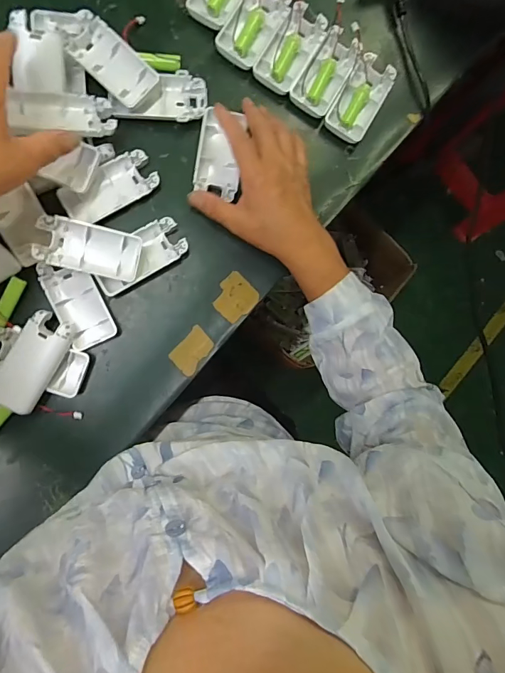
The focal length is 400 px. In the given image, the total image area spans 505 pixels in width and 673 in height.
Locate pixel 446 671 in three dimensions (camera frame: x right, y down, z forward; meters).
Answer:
(0.088, 0.152, 0.181)

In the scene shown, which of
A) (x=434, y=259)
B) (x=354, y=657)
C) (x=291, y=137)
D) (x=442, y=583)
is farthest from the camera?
(x=434, y=259)

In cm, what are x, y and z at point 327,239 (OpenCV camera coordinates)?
(7.5, -9.8, 40.1)

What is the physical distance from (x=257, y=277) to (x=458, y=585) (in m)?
0.309

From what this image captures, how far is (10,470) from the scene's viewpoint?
401mm

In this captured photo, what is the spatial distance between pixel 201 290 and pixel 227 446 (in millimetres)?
164

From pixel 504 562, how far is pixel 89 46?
1.723 ft

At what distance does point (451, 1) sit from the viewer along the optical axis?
17.24 inches

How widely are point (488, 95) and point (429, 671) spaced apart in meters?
1.095

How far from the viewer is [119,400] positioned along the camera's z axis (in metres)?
0.413

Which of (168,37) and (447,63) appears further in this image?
(447,63)

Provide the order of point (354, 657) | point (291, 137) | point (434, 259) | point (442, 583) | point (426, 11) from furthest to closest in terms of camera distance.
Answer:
point (434, 259), point (426, 11), point (291, 137), point (442, 583), point (354, 657)

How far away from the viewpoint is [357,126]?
434 mm

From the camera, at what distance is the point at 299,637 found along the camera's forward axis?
0.200 meters

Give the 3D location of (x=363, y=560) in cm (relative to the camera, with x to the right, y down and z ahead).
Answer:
(6.5, 13.1, 23.4)

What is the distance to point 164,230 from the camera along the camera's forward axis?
41.0 cm

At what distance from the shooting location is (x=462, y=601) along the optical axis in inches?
7.85

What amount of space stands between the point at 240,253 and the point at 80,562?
303mm

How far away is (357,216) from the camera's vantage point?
1020 mm

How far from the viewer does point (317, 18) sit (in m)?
0.421

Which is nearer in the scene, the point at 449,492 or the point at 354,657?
the point at 354,657

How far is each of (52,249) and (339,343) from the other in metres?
0.295

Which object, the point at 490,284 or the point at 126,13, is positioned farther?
the point at 490,284
